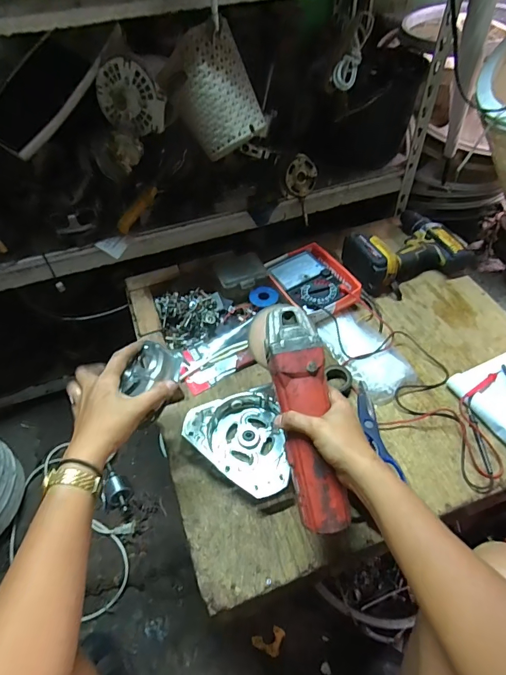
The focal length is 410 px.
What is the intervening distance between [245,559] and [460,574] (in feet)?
0.884

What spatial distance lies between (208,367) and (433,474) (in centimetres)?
37.7

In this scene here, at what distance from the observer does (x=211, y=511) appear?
0.551 metres

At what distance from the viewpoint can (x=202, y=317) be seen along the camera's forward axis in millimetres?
731

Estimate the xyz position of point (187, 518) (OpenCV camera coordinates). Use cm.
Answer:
(-8.8, 24.2, 54.8)

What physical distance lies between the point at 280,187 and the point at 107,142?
33.9 centimetres

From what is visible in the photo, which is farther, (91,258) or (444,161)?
(444,161)

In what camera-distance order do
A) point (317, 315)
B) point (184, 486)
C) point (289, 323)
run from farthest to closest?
point (317, 315) → point (184, 486) → point (289, 323)

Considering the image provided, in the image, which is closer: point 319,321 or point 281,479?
point 281,479

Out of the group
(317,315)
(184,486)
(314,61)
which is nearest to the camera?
(184,486)

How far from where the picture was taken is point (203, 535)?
53.1cm

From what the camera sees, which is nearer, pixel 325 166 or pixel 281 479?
pixel 281 479

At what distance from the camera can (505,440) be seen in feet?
1.909

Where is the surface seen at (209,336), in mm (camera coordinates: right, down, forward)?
(-77, -2, 734)

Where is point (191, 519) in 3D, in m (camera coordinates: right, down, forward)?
(-0.082, 0.243, 0.547)

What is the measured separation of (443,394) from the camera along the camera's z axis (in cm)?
65.1

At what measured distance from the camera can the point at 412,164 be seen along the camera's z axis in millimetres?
905

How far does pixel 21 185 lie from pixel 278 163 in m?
0.489

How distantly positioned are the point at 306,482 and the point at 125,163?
60.7 centimetres

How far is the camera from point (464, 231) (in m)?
1.066

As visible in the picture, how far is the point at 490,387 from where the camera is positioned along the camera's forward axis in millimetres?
633

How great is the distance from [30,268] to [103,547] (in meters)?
0.569

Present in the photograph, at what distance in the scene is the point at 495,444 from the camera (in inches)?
23.03
